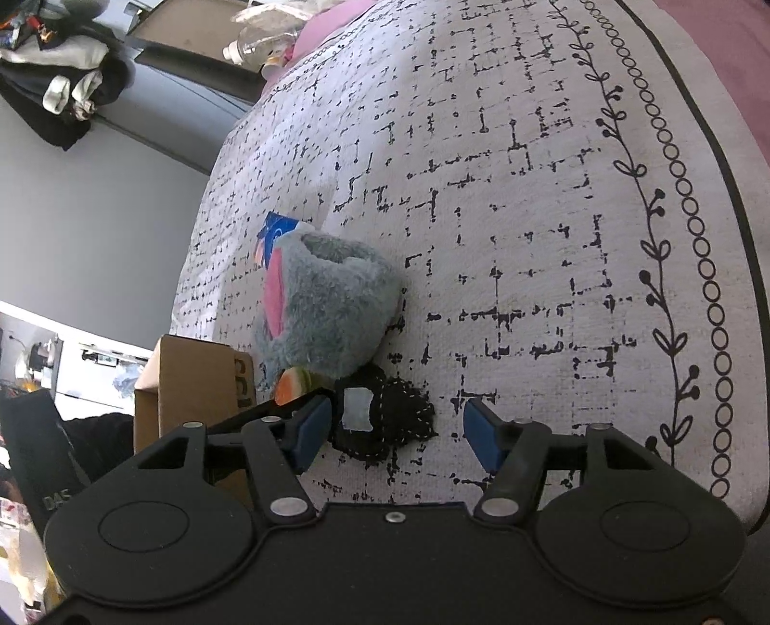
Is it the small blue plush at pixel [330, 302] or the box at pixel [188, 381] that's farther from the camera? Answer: box
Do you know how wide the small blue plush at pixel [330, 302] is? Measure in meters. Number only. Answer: 0.071
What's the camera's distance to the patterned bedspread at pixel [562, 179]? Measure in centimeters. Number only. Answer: 17.3
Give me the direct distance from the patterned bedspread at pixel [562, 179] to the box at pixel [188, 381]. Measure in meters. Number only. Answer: 0.316
